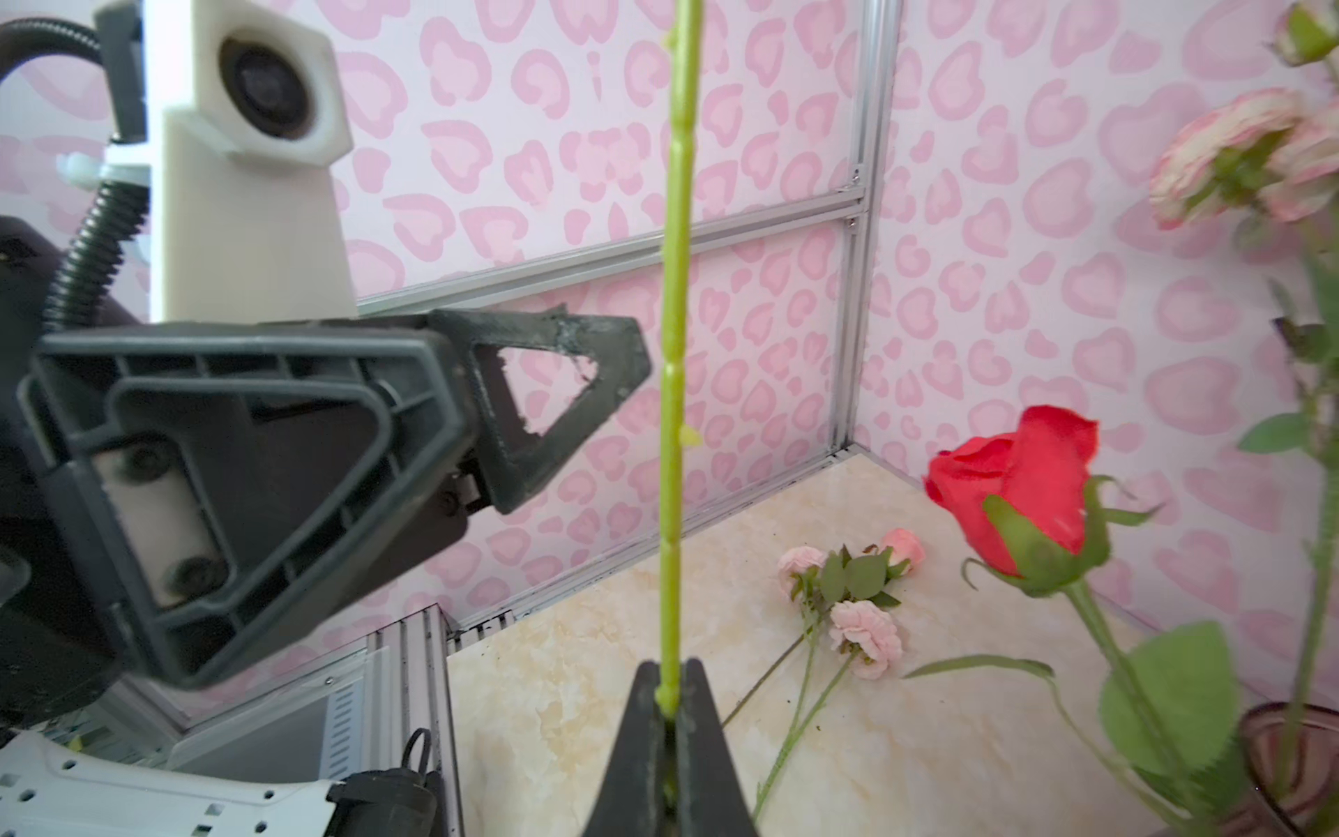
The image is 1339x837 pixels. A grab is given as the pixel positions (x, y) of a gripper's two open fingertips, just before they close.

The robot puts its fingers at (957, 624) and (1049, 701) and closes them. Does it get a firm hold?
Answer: Yes

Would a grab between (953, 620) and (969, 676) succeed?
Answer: No

